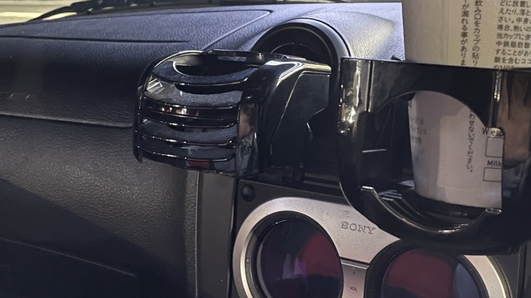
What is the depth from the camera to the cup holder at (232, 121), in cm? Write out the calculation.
Edges: (139, 90), (323, 110)
Real span across the line of sight: about 10.8 cm
Apparent span = sqrt((323 - 139)^2 + (110 - 90)^2) = 185 px
Focal length: about 720 px
Distance from the camera = focal length * real span / apparent span = 720 * 10.8 / 185 = 42.0 cm
